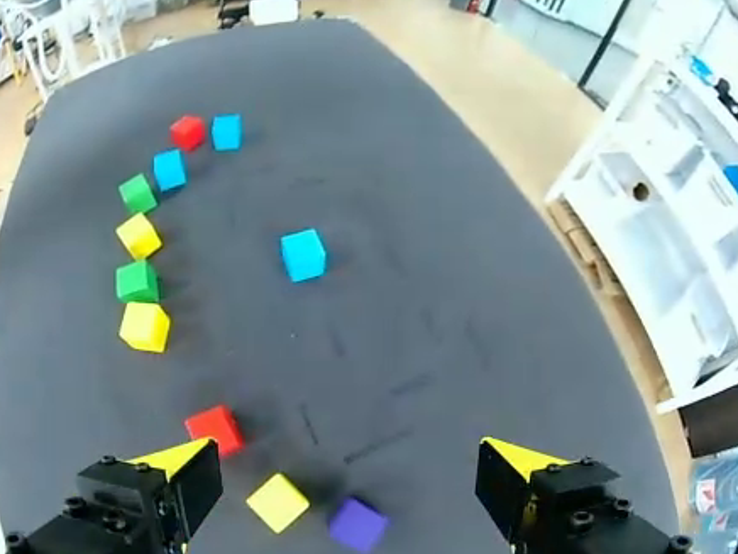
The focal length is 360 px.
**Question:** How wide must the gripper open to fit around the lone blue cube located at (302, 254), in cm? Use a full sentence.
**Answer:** Side to side, the width of the lone blue cube located at (302, 254) is about 3.3 cm.

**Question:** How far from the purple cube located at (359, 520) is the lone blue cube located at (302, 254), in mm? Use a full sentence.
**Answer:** The 3D distance between the lone blue cube located at (302, 254) and the purple cube located at (359, 520) comes to 207 mm.

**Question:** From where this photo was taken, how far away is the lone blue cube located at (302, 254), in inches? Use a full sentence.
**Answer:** The z-distance from the camera to the lone blue cube located at (302, 254) is 11.3 in.

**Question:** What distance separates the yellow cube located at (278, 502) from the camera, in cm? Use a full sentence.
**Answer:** The yellow cube located at (278, 502) lies at roughly 20.8 cm from the camera.

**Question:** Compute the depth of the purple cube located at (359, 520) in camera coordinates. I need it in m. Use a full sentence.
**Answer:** Relative to the camera, the purple cube located at (359, 520) sits at a depth of 0.209 m.

